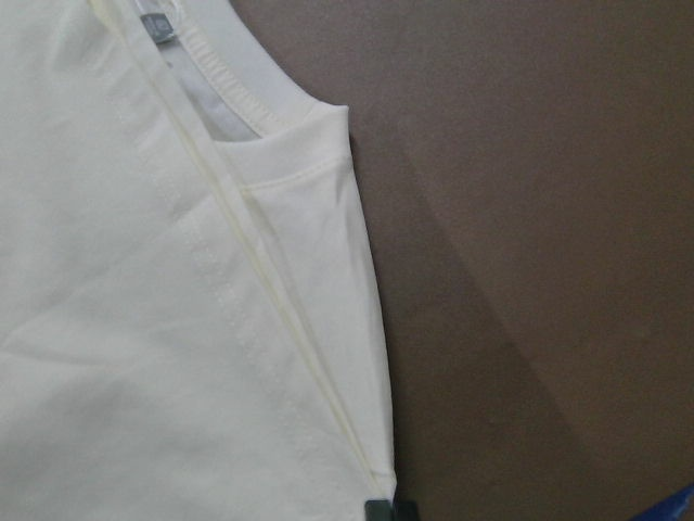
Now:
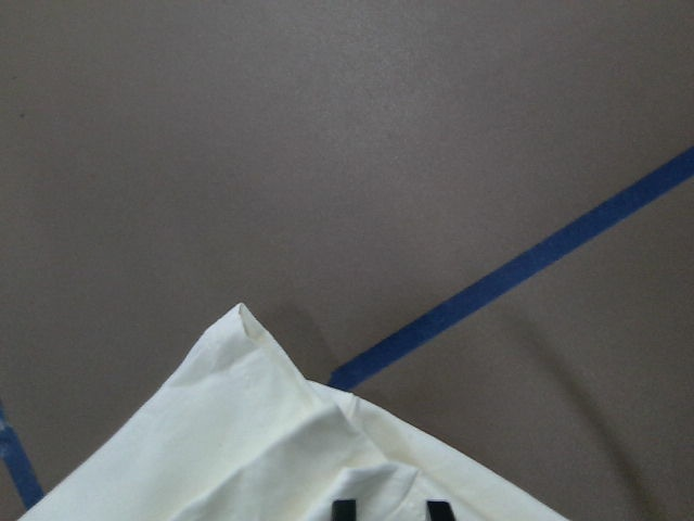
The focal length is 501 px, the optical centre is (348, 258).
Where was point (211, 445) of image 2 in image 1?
out of view
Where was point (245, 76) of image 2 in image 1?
out of view
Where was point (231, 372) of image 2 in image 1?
out of view
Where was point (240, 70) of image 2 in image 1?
out of view
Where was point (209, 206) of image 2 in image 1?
out of view
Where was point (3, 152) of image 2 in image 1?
out of view
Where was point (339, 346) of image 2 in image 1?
out of view
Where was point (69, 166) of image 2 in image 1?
out of view
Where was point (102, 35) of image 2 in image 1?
out of view
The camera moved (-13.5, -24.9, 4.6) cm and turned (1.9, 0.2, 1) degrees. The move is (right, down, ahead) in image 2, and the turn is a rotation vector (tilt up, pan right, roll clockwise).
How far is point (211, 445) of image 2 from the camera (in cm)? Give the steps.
Match in image 1: out of view, so can't triangulate
Estimated depth ~ 20.3 cm
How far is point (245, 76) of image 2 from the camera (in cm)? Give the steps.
Match in image 1: out of view, so can't triangulate
Estimated depth ~ 23.2 cm
